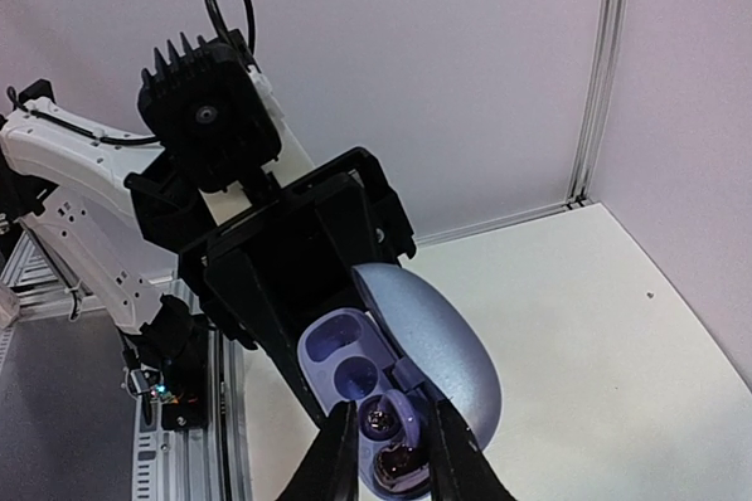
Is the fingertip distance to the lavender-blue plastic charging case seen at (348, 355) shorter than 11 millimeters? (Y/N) N
